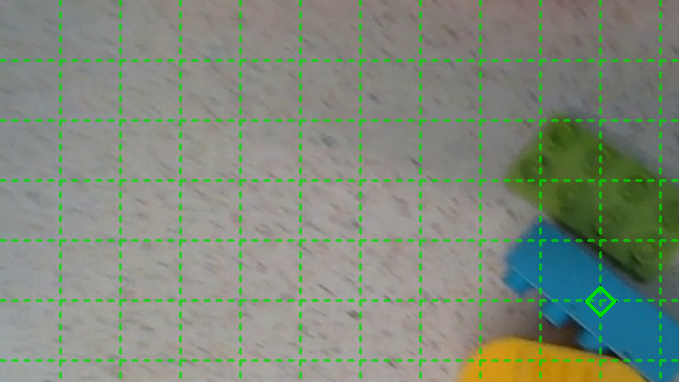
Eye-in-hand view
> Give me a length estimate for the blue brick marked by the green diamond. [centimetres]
I'd say 6.3 centimeters.
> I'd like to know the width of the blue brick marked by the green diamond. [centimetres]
That'd be about 2.1 centimeters.
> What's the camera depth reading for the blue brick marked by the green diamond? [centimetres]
About 20.6 centimeters from the camera.
